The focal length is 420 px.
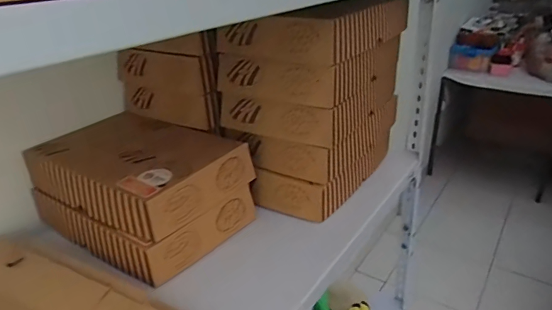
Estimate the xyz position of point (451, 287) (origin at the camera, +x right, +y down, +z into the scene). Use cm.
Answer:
(73.6, 55.7, 176.5)

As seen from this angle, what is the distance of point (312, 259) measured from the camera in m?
0.602

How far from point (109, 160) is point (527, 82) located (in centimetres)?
193.4

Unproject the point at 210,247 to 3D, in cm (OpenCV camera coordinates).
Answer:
(-8.9, 12.6, 57.3)

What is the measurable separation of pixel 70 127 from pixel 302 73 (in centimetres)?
40.4

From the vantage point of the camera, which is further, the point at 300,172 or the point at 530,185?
the point at 530,185

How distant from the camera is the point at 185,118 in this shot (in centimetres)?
67.0

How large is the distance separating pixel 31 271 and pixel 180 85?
324 mm

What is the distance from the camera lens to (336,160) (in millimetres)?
621

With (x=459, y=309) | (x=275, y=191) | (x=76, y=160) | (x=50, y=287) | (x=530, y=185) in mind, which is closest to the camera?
(x=50, y=287)

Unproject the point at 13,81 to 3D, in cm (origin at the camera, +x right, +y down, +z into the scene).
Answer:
(-40.0, -11.2, 64.2)

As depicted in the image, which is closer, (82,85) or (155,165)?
(155,165)

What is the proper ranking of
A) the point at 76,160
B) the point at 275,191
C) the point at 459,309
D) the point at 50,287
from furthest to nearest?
1. the point at 459,309
2. the point at 275,191
3. the point at 76,160
4. the point at 50,287

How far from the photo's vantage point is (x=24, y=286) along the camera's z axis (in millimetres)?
510

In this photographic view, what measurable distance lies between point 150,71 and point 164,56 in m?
0.046

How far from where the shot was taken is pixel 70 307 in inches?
18.55

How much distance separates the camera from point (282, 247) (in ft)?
1.952

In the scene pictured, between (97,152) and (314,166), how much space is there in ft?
0.995

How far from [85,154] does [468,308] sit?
5.608 ft

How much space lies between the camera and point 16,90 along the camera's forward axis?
2.119 feet

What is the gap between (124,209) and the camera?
507 millimetres

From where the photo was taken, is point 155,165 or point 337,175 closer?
point 155,165

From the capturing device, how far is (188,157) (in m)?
0.563
